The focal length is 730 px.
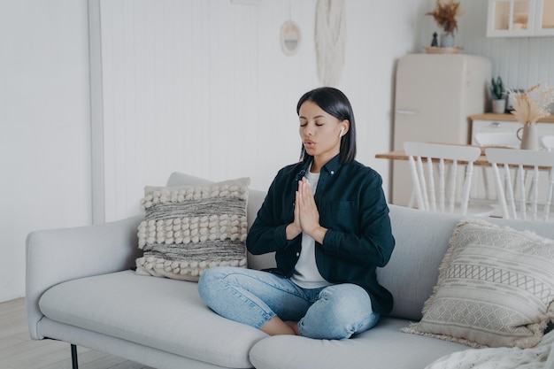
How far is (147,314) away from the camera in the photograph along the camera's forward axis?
2359 millimetres

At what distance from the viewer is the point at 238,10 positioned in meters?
4.87

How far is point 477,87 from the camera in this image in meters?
6.52

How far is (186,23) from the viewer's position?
449cm

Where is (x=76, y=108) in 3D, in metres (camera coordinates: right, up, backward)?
(-1.10, 0.42, -4.02)

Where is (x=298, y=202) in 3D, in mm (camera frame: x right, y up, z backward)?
(71, -58, -2398)

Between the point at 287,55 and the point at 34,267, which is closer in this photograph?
the point at 34,267

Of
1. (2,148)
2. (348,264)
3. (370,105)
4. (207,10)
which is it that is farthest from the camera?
(370,105)

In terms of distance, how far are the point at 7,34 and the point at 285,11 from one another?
219cm

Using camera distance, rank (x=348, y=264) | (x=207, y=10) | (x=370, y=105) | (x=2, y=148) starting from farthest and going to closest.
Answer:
(x=370, y=105), (x=207, y=10), (x=2, y=148), (x=348, y=264)

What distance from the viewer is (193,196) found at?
9.59ft

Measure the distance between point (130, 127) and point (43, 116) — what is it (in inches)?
20.1

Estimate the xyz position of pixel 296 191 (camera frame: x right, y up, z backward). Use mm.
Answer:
(67, -24, -2471)

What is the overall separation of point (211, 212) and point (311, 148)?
0.59m

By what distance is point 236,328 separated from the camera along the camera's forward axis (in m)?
2.23

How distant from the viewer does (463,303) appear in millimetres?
2094

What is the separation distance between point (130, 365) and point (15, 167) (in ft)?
4.55

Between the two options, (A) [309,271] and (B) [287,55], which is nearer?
(A) [309,271]

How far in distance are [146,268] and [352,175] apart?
3.03ft

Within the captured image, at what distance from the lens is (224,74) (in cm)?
480

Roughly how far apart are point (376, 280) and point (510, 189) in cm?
139

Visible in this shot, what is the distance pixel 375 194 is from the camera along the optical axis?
234 cm

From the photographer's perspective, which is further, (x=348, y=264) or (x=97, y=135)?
(x=97, y=135)
